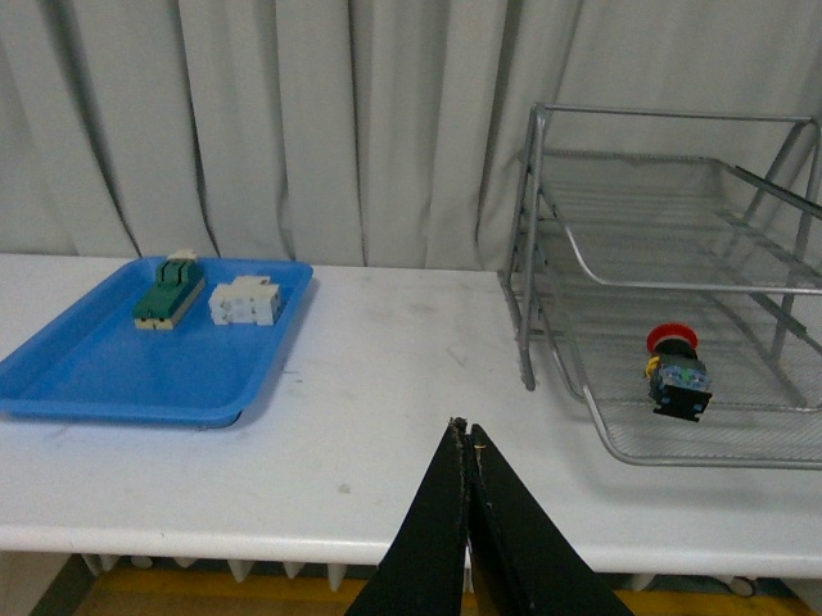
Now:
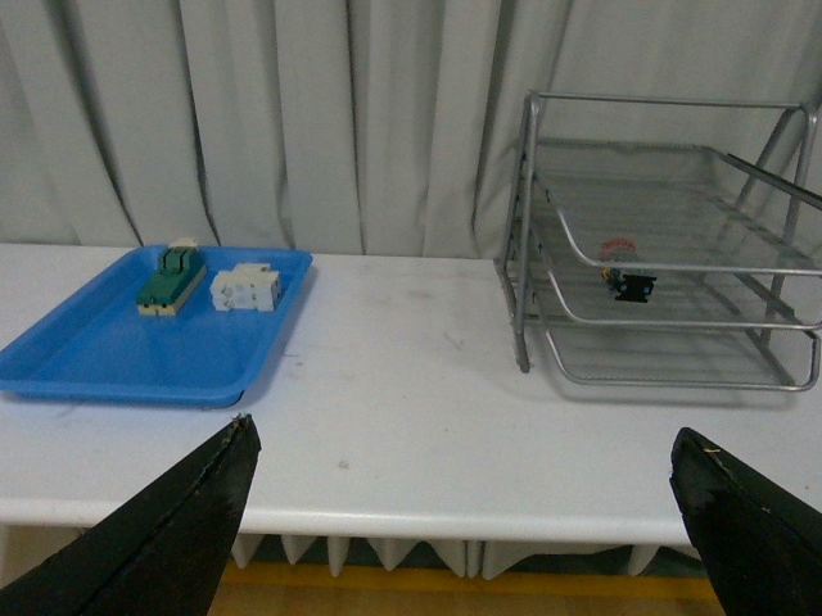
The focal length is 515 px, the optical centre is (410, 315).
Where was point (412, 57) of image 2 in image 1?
[416, 67]
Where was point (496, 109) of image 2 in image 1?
[501, 121]
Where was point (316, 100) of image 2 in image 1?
[318, 111]
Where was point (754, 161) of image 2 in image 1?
[763, 174]
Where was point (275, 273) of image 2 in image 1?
[275, 287]
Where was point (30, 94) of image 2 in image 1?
[27, 103]
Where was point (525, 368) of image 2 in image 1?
[531, 386]
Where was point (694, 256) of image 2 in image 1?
[701, 270]
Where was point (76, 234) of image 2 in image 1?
[73, 244]
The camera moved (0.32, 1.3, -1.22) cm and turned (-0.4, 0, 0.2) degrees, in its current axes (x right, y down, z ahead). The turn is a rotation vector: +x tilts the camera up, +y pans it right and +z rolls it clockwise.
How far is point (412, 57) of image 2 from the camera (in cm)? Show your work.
Same point in image 1: (416, 67)
Lens distortion: small
With the camera's turn undone = (416, 67) rotated by (0.4, 0, -0.2) degrees = (415, 63)
Parallax in y = 63 - 57 = 6 px, too small to triangulate
Estimated depth: about 61.7 cm
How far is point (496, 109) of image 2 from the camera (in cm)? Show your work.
Same point in image 1: (501, 121)
Lens distortion: small
With the camera's turn undone = (501, 121) rotated by (0.4, 0, -0.2) degrees = (501, 117)
Parallax in y = 117 - 109 = 8 px, too small to triangulate
Estimated depth: about 64.4 cm
